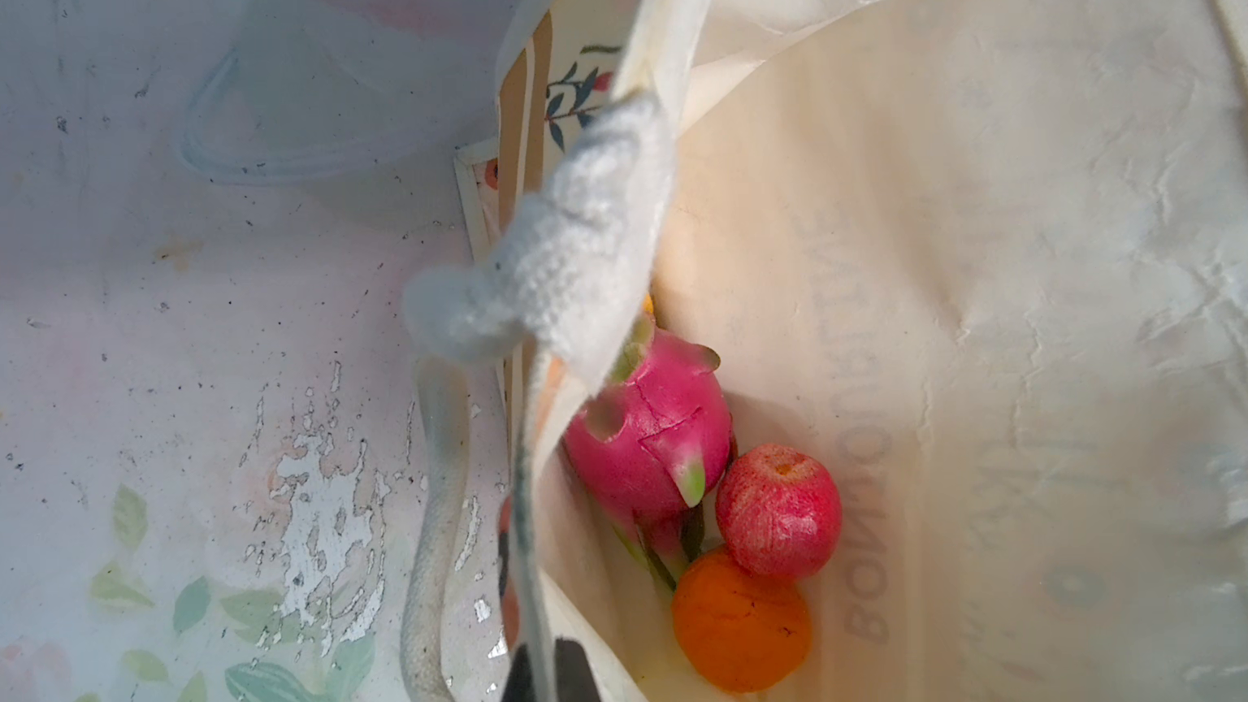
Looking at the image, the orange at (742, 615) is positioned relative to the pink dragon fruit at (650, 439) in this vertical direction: down.
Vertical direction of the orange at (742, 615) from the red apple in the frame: down
